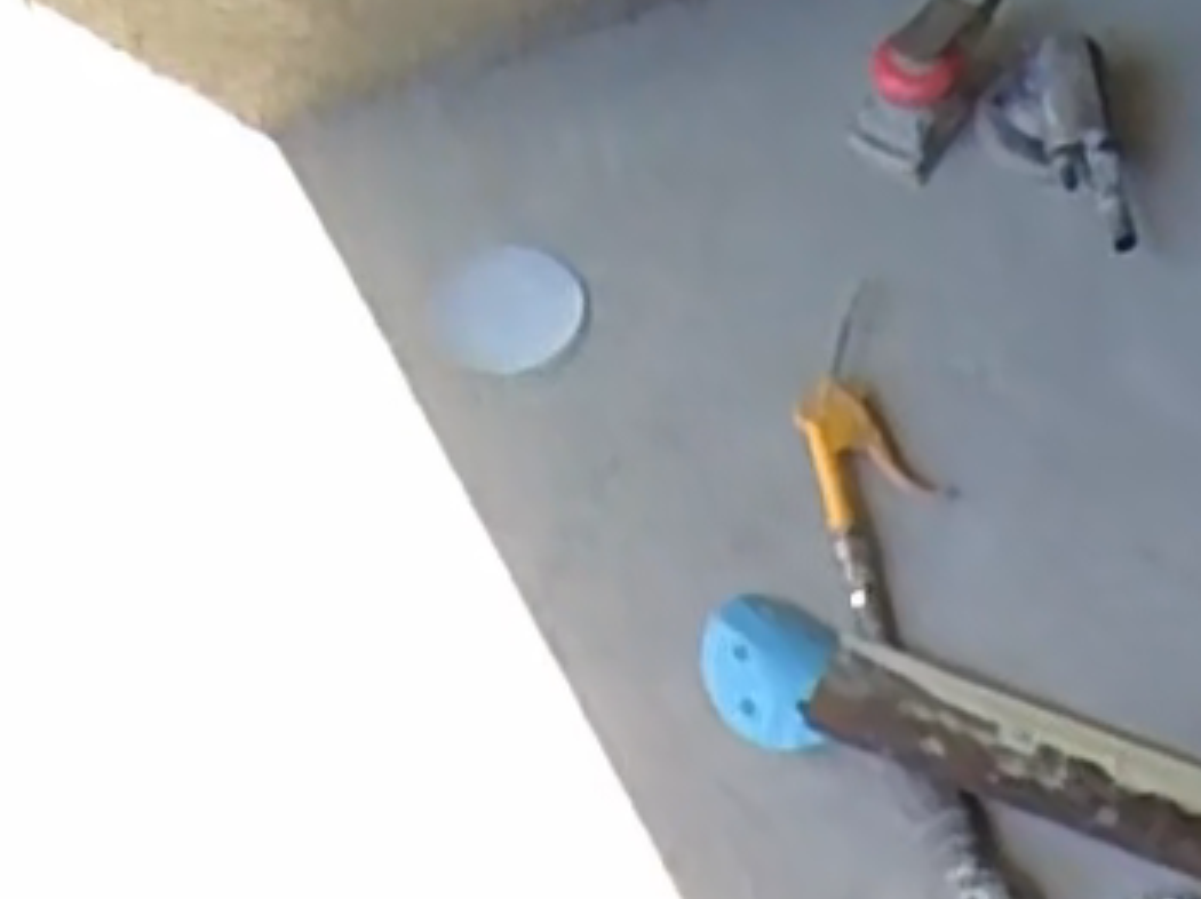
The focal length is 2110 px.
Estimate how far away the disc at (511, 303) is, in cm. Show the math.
Edge pixels: (434, 311), (589, 311)
Actual size: about 11.9 cm
Apparent size = 589 - 434 = 155 px
Distance from the camera = focal length * actual size / apparent size = 2110 * 11.9 / 155 = 162.0 cm
